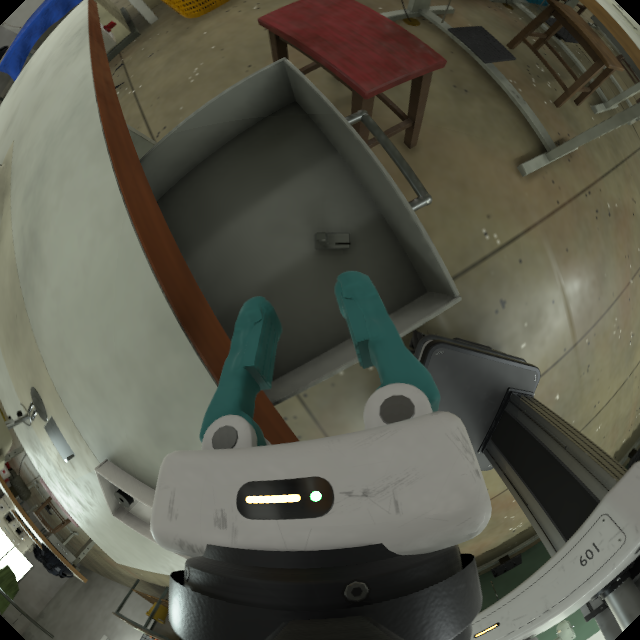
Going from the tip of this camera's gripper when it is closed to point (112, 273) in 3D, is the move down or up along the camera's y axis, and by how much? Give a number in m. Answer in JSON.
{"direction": "up", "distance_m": 0.024}

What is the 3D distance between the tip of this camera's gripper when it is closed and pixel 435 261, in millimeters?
109

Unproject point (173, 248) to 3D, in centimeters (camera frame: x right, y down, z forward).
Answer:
(-10.5, -5.1, 16.4)

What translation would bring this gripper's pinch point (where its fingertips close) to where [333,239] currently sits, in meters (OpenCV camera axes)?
(0.019, -0.068, 0.114)

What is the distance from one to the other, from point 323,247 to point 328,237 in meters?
0.012

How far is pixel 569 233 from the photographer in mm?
739

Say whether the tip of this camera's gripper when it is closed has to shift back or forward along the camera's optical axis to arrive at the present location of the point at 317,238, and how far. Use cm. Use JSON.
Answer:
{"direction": "forward", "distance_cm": 8.9}

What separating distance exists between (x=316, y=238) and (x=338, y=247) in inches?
1.27

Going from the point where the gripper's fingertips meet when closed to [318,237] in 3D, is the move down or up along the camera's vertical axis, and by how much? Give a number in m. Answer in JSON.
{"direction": "up", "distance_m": 0.062}

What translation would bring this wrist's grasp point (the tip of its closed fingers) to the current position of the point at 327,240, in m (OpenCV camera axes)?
(0.013, -0.061, 0.094)

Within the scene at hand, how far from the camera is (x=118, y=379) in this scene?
148 millimetres

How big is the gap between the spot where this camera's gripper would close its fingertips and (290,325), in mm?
136

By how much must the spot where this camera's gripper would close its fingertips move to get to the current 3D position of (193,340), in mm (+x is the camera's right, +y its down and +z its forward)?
(-66, 19, 16)

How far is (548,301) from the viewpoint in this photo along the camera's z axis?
80.2 cm

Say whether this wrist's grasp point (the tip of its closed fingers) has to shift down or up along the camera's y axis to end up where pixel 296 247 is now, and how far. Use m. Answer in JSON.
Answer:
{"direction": "up", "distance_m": 0.062}

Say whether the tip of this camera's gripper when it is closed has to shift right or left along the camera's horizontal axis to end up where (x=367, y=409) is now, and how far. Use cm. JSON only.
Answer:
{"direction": "right", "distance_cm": 1.9}

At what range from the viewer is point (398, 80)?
1.145 feet

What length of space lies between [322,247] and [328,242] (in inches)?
0.42

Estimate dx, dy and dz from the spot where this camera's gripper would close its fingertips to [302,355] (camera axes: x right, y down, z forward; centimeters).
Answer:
(-1.1, 4.3, 13.8)

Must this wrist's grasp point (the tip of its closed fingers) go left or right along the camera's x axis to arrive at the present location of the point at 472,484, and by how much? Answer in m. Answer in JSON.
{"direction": "right", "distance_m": 0.032}
